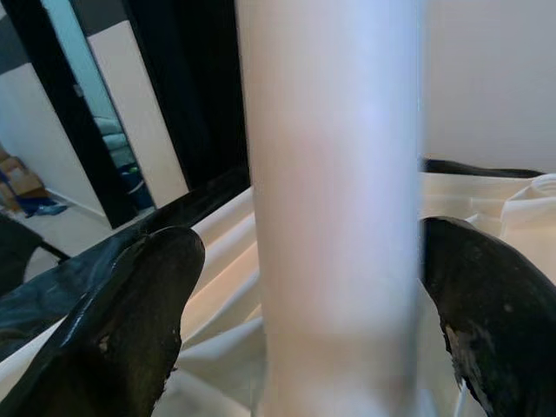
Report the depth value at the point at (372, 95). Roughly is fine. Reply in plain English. The point at (372, 95) sits 7 cm from the camera.
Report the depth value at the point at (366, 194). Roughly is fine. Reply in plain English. The point at (366, 194) sits 7 cm from the camera.
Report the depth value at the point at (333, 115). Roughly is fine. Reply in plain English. The point at (333, 115) sits 7 cm from the camera.
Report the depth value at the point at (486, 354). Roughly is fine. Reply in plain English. The point at (486, 354) sits 7 cm from the camera.
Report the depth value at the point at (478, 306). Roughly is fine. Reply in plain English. The point at (478, 306) sits 7 cm from the camera.
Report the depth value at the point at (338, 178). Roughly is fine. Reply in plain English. The point at (338, 178) sits 7 cm from the camera.
